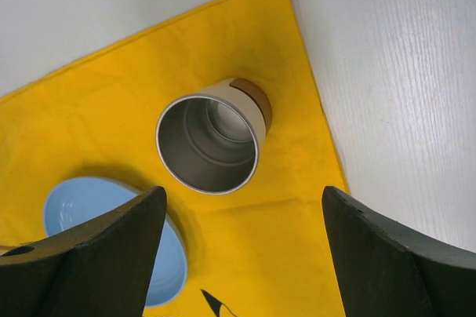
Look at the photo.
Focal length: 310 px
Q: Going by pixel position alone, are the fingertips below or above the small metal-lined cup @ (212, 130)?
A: In the frame, the fingertips are below the small metal-lined cup @ (212, 130).
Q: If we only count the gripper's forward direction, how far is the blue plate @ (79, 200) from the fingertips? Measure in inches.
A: About 4.5 in, forward only.
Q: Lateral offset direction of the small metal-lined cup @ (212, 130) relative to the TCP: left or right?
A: Pretty sure it's left.
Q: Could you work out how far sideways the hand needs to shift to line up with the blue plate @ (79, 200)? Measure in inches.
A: 8.3 in to the left, roughly.
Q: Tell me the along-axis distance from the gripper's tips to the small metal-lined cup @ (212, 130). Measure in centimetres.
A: Around 12.0 cm to go.
